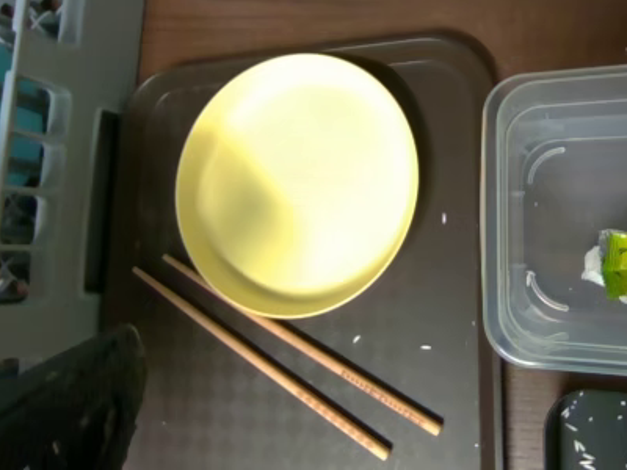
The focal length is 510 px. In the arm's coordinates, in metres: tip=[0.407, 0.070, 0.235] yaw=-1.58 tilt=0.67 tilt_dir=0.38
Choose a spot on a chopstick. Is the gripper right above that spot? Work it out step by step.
Chopstick: pixel (315, 401)
Spot straight below the gripper: (497, 309)
Gap right in the picture ~ -0.124 m
Gap up in the picture ~ -0.064 m
Picture right, in the arm's axes = (cos(yaw), sin(yaw)) = (cos(-1.58), sin(-1.58)) = (-0.009, -1.000)
Picture up, in the arm's axes = (-sin(yaw), cos(yaw)) = (1.000, -0.009)
Move = gap right * picture right + gap up * picture up = -0.124 * (-0.009, -1.000) + (-0.064) * (1.000, -0.009) = (-0.063, 0.125) m
Target = tip + move = (0.407, 0.070) + (-0.063, 0.125) = (0.344, 0.195) m
Distance to move = sqrt((-0.063)**2 + 0.125**2) = 0.140 m
Lined up (within 0.02 m)? 0.140 >= 0.02, so no
